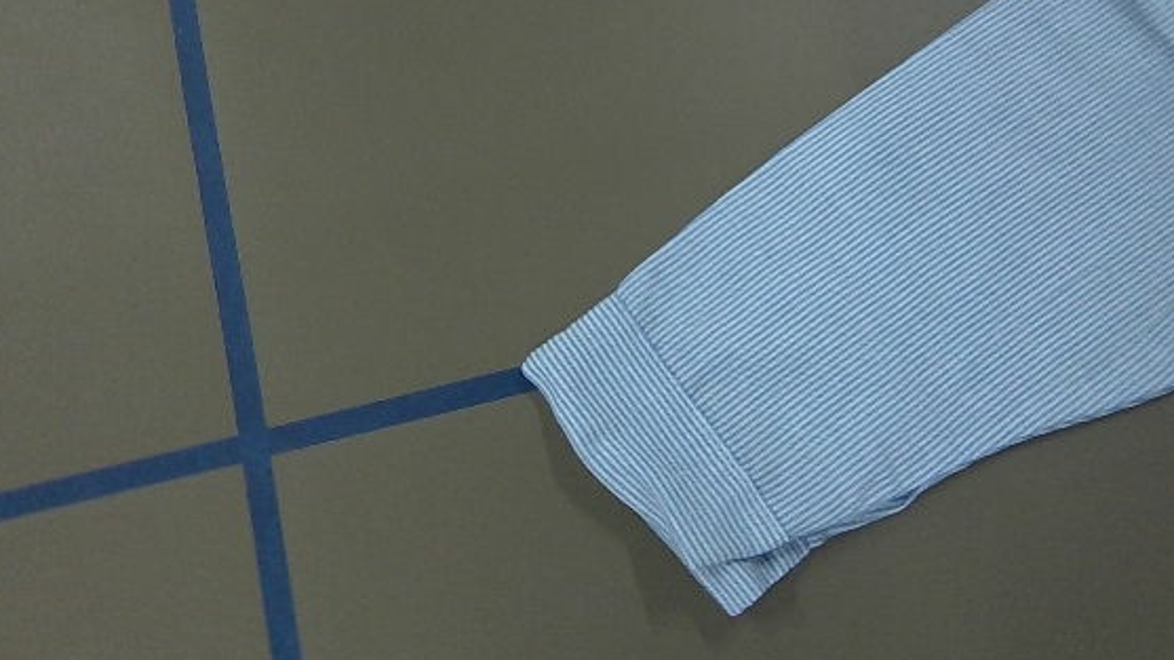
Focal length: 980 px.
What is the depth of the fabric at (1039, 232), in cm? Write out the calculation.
True size ~ 15.6 cm
Opposite edges: (915, 57), (1155, 396)
Size in the image = sqrt((1155 - 915)**2 + (396 - 57)**2) = 415 px
Depth = focal length * true size / size in the image = 980 * 15.6 / 415 = 36.8 cm
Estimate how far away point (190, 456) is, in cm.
34.7
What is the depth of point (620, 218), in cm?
37.1
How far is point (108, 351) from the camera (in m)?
0.353
